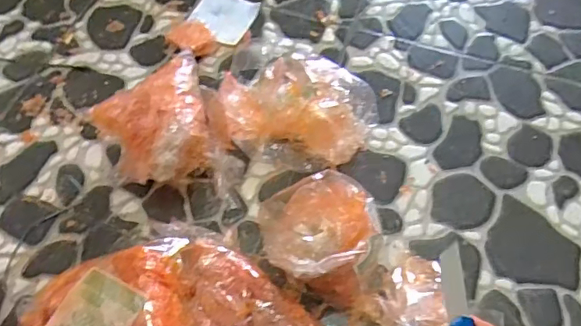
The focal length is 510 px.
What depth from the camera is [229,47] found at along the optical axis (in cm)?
71.4

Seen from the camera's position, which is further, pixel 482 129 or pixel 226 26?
pixel 226 26

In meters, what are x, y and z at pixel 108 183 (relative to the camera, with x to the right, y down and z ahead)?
(-0.224, 0.026, 0.632)

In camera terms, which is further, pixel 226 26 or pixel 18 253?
pixel 226 26

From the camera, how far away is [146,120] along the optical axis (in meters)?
0.568

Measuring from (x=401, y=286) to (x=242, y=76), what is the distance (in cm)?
33.5

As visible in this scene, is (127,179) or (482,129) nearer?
(127,179)

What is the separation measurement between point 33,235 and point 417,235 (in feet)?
1.463

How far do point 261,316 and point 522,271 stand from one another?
29.2cm

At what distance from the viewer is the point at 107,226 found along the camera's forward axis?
60.5 centimetres

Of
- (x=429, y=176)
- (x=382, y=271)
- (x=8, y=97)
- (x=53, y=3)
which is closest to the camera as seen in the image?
(x=382, y=271)

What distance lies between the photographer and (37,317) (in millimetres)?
504

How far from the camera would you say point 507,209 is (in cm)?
59.9

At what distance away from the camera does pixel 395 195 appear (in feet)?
2.015

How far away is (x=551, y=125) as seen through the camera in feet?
2.115

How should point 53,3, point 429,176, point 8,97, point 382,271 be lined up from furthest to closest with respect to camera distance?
1. point 53,3
2. point 8,97
3. point 429,176
4. point 382,271

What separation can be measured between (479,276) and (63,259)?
1.542 ft

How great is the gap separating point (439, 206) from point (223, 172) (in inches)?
10.17

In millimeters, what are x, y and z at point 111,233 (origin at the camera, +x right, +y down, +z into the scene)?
(-211, 83, 601)

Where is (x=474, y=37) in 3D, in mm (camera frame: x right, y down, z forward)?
(258, -177, 716)

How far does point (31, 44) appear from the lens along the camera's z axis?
729 mm

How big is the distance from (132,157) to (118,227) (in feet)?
0.301

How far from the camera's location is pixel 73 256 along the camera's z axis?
58.8 cm
